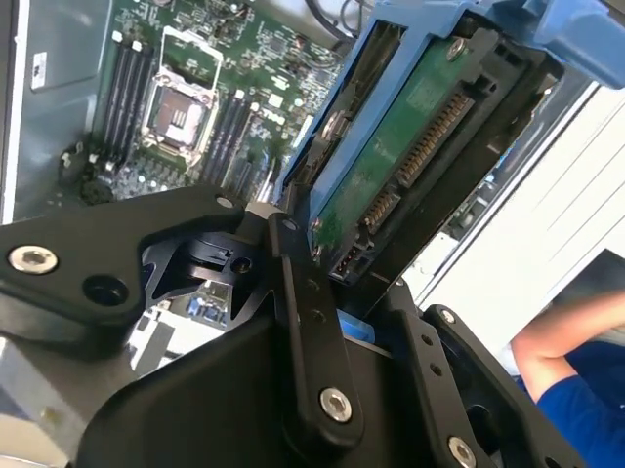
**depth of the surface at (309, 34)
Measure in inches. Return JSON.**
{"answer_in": 16.7}

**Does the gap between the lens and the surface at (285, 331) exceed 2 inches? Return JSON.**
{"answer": true}

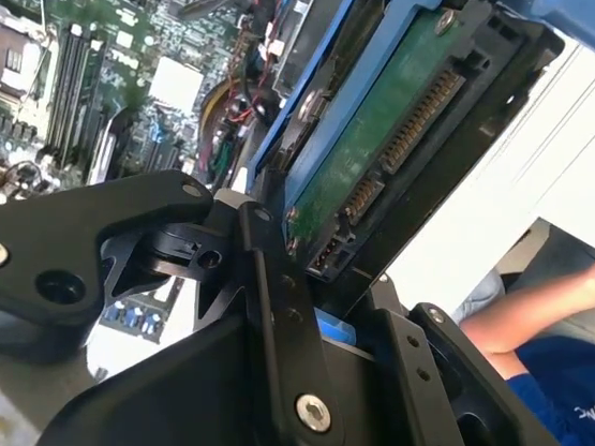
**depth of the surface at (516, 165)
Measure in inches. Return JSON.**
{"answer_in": 20.3}

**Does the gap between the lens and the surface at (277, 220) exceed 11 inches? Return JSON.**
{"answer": false}

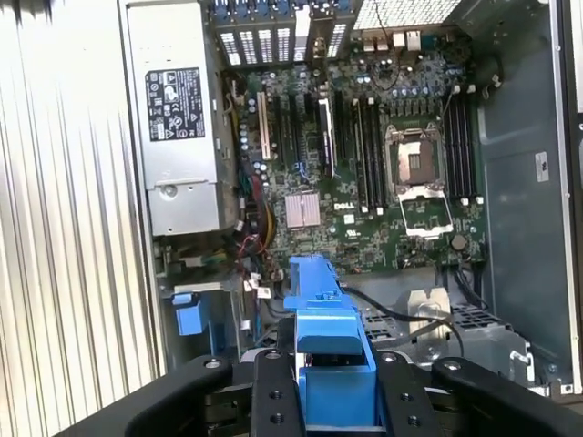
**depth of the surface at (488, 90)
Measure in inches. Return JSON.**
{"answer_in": 18.3}

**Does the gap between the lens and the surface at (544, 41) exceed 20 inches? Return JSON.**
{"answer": false}

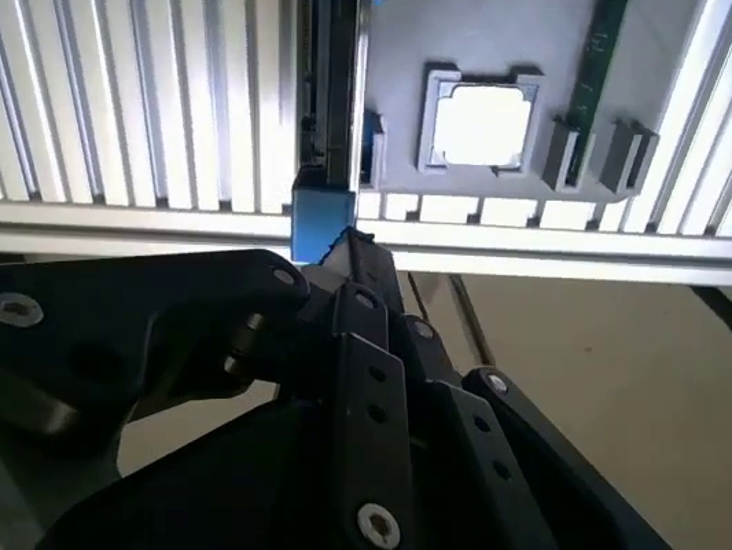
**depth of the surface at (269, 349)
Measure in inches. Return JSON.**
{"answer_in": 4.3}

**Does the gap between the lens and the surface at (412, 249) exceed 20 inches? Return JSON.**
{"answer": false}

